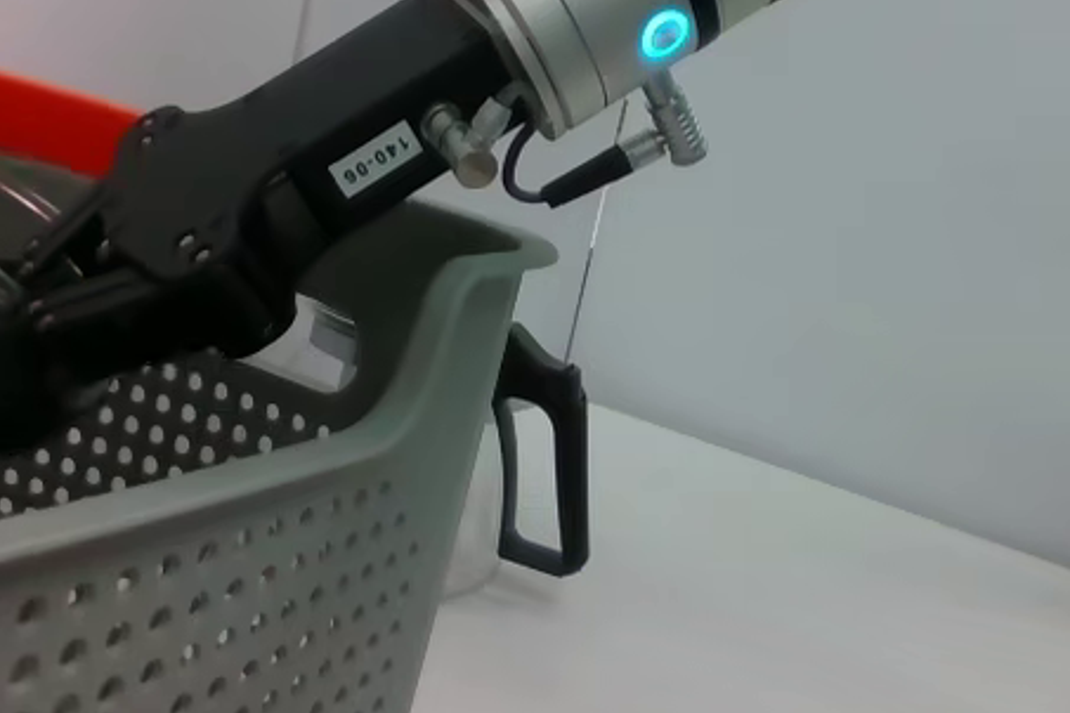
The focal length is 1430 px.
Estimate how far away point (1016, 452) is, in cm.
90.9
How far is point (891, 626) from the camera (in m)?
0.715
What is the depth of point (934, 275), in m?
0.921
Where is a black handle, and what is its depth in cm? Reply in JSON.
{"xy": [535, 376], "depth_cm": 60.7}
